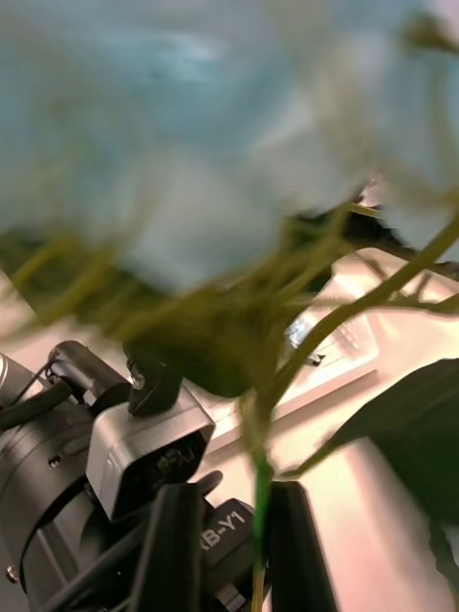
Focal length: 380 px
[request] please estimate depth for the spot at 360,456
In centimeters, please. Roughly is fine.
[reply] Depth: 46 centimeters.
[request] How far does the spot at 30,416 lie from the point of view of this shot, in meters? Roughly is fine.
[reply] Estimated at 0.21 meters.
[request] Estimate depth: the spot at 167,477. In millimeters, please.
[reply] Its depth is about 146 millimeters.
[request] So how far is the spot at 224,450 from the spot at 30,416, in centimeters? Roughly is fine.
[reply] 41 centimeters or so.
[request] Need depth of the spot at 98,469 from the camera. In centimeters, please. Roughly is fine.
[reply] Roughly 14 centimeters from the viewpoint.
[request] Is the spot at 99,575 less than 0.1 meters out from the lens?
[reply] No.
